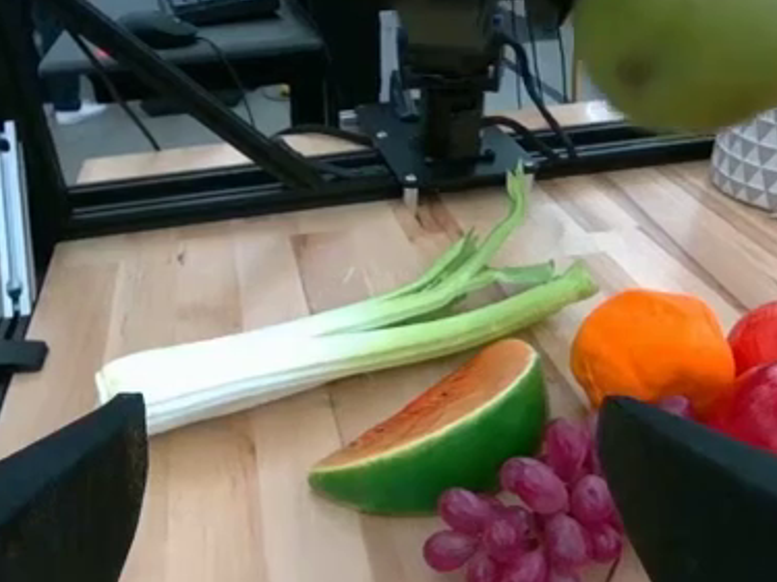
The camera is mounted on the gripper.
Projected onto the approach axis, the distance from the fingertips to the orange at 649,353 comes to 0.194 m.
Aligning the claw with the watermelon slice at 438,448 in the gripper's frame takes 0.042 m right and 0.113 m down.
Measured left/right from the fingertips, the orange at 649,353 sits 0.145 m right.
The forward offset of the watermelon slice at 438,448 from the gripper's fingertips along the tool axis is 0.167 m.
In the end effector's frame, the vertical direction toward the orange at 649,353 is down.
